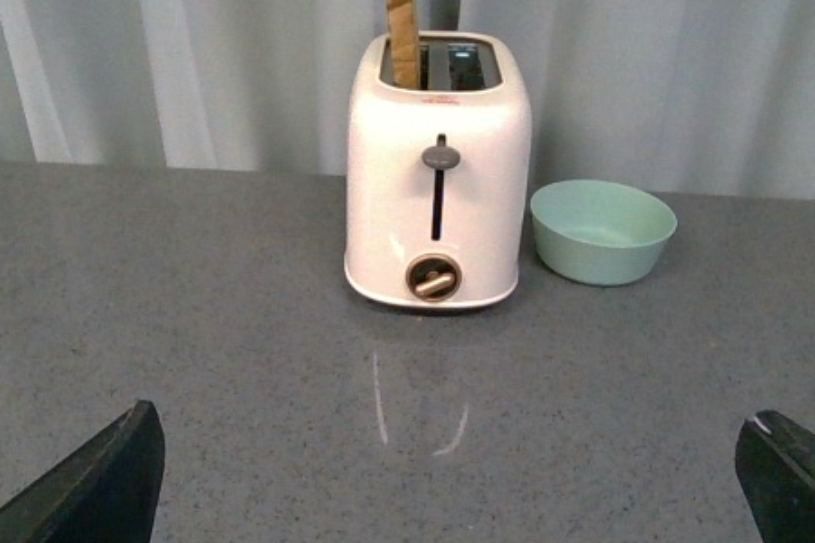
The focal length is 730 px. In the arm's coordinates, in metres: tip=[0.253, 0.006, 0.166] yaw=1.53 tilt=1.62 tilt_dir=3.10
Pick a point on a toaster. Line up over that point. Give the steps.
Toaster: at (439, 151)
Where the gripper would land: below the picture
Offset right in the picture ≈ 0.031 m
Offset up in the picture ≈ 0.364 m
Picture right, in the arm's axes = (cos(yaw), sin(yaw)) = (cos(1.53), sin(1.53)) = (0.041, 0.999)
Picture up, in the arm's axes = (-sin(yaw), cos(yaw)) = (-0.999, 0.041)
Move = offset right · picture right + offset up · picture up = 0.031 · (0.041, 0.999) + 0.364 · (-0.999, 0.041) = (-0.362, 0.046) m
Target = tip + move = (0.253, 0.006) + (-0.362, 0.046) = (-0.109, 0.052) m
Distance to move = √((-0.362)² + 0.046²) = 0.365 m
Lined up before the move (within 0.02 m)? 0.365 ≥ 0.02, so no
